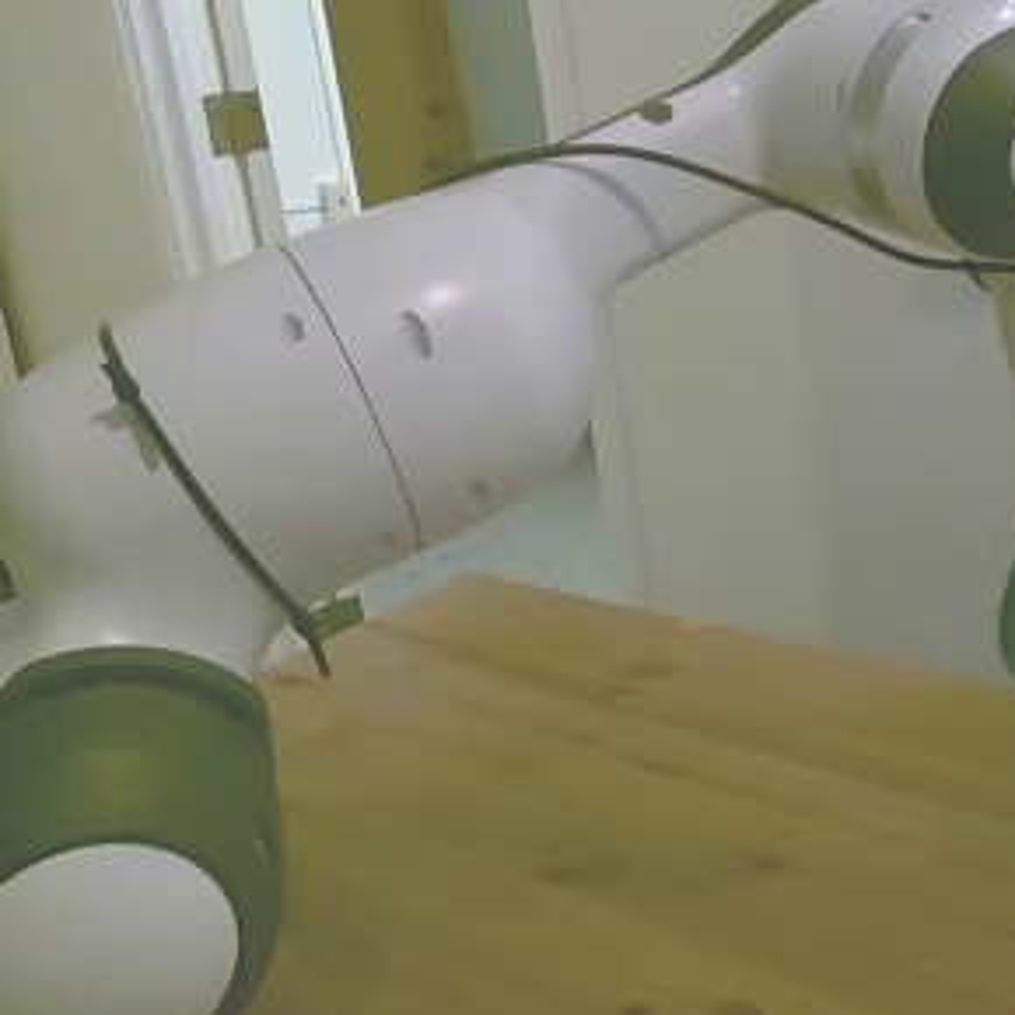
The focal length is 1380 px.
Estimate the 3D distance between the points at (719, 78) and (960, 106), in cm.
13.1
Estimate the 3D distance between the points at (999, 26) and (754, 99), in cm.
11.9
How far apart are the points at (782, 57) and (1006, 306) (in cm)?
17.0
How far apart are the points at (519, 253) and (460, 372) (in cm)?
4.6
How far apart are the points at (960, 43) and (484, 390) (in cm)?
21.1
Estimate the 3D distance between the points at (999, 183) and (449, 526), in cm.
22.2
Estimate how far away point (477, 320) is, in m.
0.41
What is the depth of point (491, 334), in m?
0.41
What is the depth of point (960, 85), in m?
0.47
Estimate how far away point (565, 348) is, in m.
0.43
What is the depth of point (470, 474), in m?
0.42
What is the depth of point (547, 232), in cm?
45.1
